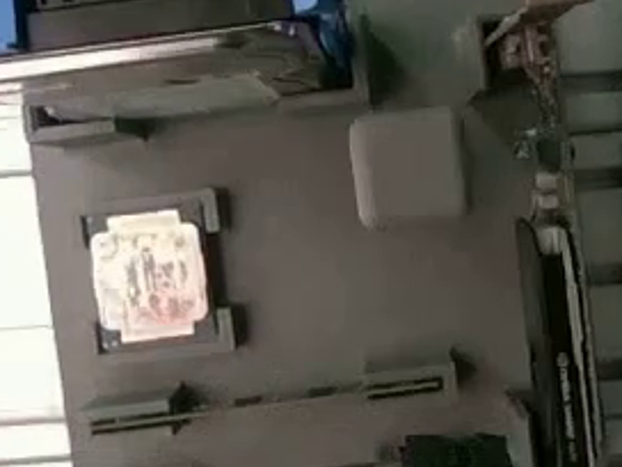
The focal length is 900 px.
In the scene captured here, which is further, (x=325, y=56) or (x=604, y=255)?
(x=604, y=255)

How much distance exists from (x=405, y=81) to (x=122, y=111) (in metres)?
0.111

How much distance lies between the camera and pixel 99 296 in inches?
14.18

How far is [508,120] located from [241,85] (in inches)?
4.77

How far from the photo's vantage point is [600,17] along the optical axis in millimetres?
360

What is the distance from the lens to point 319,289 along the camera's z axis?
36.3 cm

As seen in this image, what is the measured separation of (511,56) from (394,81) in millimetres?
62

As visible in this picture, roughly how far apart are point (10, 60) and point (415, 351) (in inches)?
7.84

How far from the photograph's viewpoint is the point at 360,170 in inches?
8.89

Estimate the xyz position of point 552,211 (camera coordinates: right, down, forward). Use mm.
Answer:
(80, -7, 291)

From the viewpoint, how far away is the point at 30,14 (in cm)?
22.0

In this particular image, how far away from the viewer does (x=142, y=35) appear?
218 mm

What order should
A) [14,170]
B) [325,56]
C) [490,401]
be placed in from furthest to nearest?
[14,170]
[490,401]
[325,56]

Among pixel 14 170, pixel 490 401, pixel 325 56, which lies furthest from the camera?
pixel 14 170

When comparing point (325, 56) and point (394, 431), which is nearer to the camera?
point (325, 56)

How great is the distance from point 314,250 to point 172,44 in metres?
0.156

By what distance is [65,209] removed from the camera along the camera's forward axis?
37.4cm

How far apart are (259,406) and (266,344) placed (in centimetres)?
2.4

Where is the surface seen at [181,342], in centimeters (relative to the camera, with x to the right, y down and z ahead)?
(-4.9, 4.2, 35.9)

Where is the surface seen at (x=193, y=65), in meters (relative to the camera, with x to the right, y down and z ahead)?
(-0.030, -0.044, 0.237)

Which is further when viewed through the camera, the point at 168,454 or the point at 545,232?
the point at 168,454

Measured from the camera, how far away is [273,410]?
368 mm

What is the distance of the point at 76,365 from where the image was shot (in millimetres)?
378
